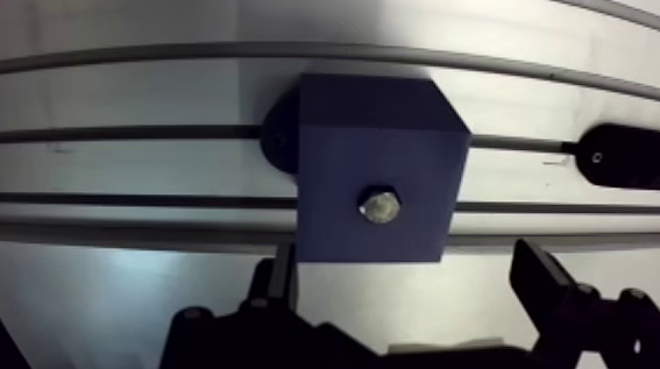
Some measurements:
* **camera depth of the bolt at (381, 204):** 19.8 cm.
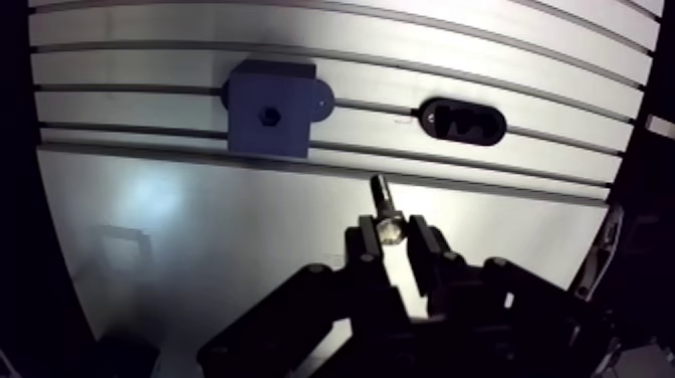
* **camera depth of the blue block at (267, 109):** 33.2 cm.
